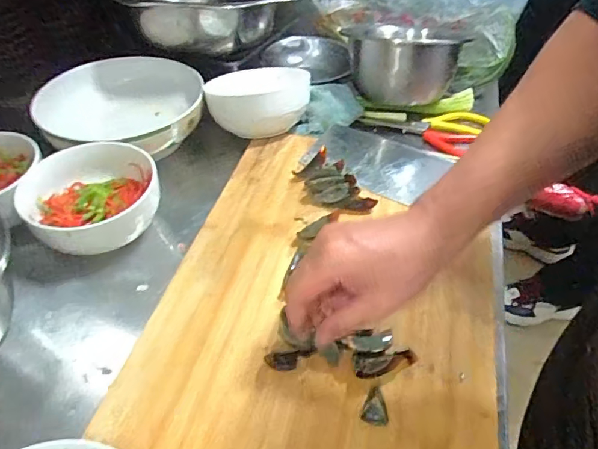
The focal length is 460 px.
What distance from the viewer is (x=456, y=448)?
36.2 cm

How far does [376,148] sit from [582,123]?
31.7cm

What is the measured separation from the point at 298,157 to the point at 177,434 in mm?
365

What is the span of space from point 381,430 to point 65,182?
440 mm

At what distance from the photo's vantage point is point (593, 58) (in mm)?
332

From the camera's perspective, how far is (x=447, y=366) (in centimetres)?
40.4

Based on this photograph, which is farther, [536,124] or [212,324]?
[212,324]

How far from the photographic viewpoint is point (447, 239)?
1.104 ft

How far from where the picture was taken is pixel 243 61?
2.628 feet

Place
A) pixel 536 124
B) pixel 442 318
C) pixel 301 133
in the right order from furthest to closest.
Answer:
pixel 301 133, pixel 442 318, pixel 536 124

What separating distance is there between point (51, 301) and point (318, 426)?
1.179ft

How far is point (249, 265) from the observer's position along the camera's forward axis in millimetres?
486

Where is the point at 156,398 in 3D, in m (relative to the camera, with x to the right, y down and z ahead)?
(-0.118, 0.144, 0.382)

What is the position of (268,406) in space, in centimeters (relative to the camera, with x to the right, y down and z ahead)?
(-2.5, 14.8, 37.4)

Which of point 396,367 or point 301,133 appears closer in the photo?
point 396,367

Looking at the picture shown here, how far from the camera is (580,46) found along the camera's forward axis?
33.6 cm

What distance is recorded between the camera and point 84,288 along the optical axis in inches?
22.15

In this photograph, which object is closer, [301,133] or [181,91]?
[301,133]

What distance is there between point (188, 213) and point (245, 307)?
0.26 meters

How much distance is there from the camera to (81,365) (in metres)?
0.56

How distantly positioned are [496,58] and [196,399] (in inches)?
25.81

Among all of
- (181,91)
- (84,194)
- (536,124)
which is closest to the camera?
(536,124)

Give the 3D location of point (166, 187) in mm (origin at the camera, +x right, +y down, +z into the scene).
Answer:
(-186, -52, 648)
